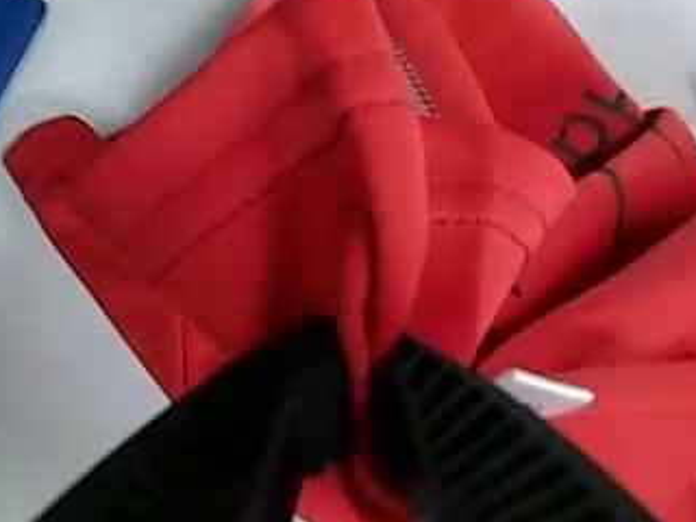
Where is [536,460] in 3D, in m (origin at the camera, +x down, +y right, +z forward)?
(0.021, 0.020, 0.104)

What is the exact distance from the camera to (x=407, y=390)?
0.392 ft

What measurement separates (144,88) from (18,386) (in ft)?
0.309

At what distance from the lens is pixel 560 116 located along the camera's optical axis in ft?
0.860

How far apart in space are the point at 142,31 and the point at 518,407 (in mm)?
212

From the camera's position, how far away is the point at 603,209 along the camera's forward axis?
9.81 inches

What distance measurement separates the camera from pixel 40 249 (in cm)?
29.5

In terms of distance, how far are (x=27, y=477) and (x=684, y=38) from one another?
0.748 feet

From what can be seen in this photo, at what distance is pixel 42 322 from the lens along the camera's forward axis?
0.295 meters

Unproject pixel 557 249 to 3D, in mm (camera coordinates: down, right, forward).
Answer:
(-3, 53, 247)

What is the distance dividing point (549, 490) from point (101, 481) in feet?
0.148

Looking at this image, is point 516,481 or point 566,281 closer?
point 516,481

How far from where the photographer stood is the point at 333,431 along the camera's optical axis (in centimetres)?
12.9

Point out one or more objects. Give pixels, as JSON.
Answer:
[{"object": "red shirt", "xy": [429, 190]}]

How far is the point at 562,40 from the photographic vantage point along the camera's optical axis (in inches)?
10.38

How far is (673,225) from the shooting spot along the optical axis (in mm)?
254
